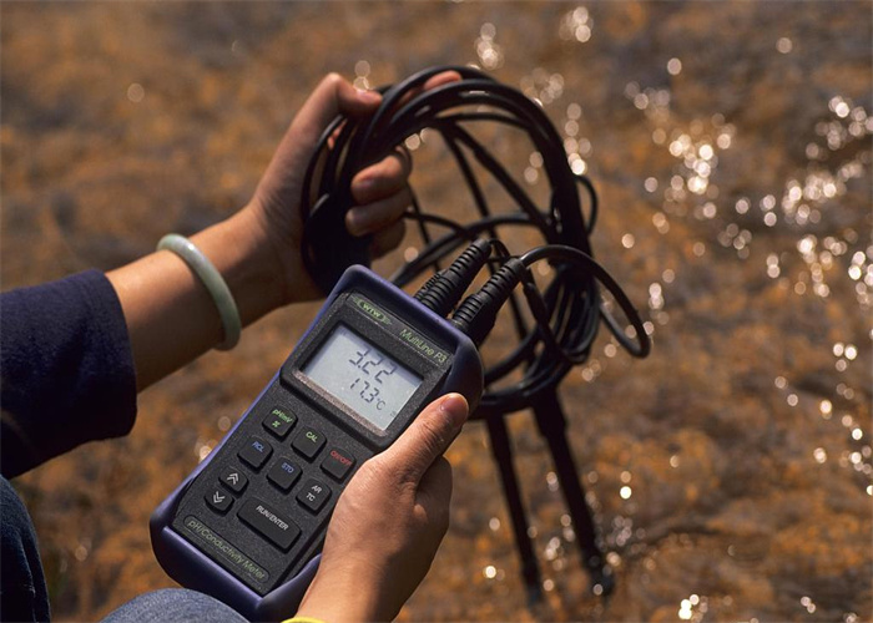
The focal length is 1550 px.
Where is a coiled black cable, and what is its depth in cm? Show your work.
Location: (554, 222)
Endpoints: (337, 117), (646, 354)
Size in the image = √((646 - 337)² + (354 - 117)²) = 389 px
Physical size ≈ 21.8 cm
Depth = focal length · physical size / size in the image = 1550 · 21.8 / 389 = 86.9 cm
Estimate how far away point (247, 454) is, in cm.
76.4
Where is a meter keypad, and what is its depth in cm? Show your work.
Location: (281, 479)
Endpoints: (241, 522), (323, 434)
Size in the image = √((323 - 241)² + (522 - 434)²) = 120 px
Physical size ≈ 5.9 cm
Depth = focal length · physical size / size in the image = 1550 · 5.9 / 120 = 76.2 cm
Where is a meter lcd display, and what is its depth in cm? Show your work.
Location: (362, 376)
Endpoints: (318, 349), (404, 404)
Size in the image = √((404 - 318)² + (404 - 349)²) = 102 px
Physical size ≈ 5.1 cm
Depth = focal length · physical size / size in the image = 1550 · 5.1 / 102 = 77.5 cm
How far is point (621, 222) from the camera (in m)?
1.121
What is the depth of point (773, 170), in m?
1.113
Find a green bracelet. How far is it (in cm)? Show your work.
Location: (210, 284)
Endpoints: (176, 234), (238, 340)
Size in the image = √((238 - 176)² + (340 - 234)²) = 123 px
Physical size ≈ 7.3 cm
Depth = focal length · physical size / size in the image = 1550 · 7.3 / 123 = 92.0 cm
